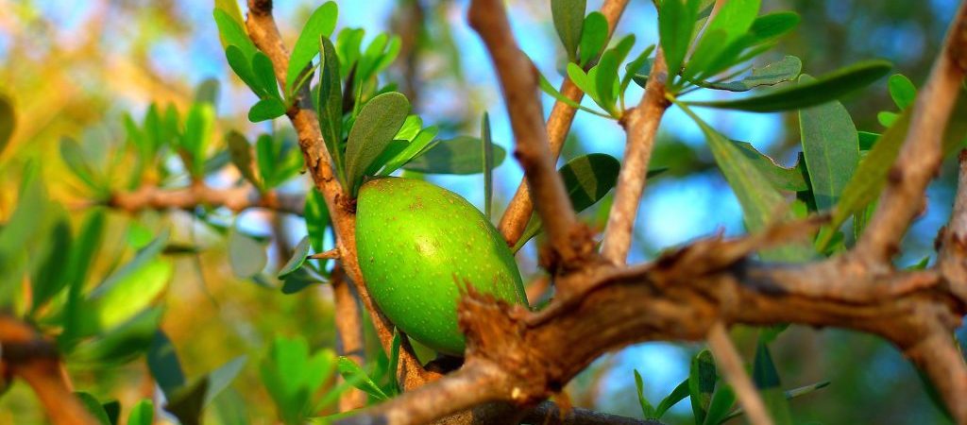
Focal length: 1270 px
How wide should I open the fingers to get around the green argan fruit at (x=430, y=257)?
A) 2.4 cm B) 5.1 cm C) 1.1 cm
Answer: A) 2.4 cm
How long is the green leaf at (x=808, y=91) at its longest point?
A) 4.7 cm B) 1.2 cm C) 3.0 cm D) 1.9 cm
Answer: C) 3.0 cm
Please tell me the depth of the green leaf at (x=808, y=91) as seen from the camera.
A) 8.5 cm B) 18.9 cm C) 12.7 cm
Answer: B) 18.9 cm
